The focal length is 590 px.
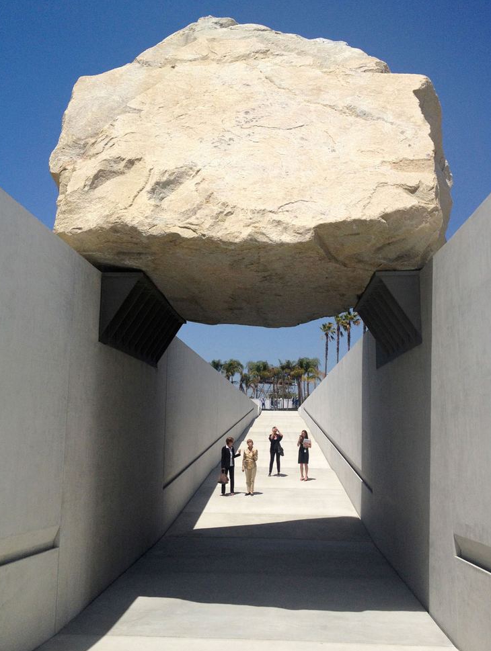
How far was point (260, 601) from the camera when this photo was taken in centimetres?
689

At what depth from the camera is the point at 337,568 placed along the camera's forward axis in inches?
336

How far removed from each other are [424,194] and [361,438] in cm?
712

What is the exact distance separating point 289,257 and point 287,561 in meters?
4.79

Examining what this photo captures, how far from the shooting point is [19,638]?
197 inches

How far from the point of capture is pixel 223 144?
6.39m

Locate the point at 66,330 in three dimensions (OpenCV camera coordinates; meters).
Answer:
(-1.84, 0.05, 6.11)

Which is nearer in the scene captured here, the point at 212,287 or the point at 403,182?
the point at 403,182

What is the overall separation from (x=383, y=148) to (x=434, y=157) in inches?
22.8

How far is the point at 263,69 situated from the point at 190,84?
87cm

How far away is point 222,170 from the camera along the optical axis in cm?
624

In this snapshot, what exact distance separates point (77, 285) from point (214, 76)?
9.55ft

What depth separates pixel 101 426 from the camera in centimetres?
721

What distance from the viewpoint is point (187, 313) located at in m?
9.73

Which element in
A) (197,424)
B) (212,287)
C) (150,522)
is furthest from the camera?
(197,424)

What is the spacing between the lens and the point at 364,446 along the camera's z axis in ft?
37.9

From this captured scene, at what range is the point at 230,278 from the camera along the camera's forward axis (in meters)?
7.65

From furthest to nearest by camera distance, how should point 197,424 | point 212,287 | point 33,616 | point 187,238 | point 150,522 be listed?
point 197,424
point 150,522
point 212,287
point 187,238
point 33,616

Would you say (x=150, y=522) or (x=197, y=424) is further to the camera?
(x=197, y=424)

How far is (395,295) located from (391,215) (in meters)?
1.39

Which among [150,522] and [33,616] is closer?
[33,616]

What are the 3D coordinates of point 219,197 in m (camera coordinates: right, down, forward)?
(-0.27, -1.34, 6.17)

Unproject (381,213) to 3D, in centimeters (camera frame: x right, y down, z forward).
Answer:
(136, -112, 591)
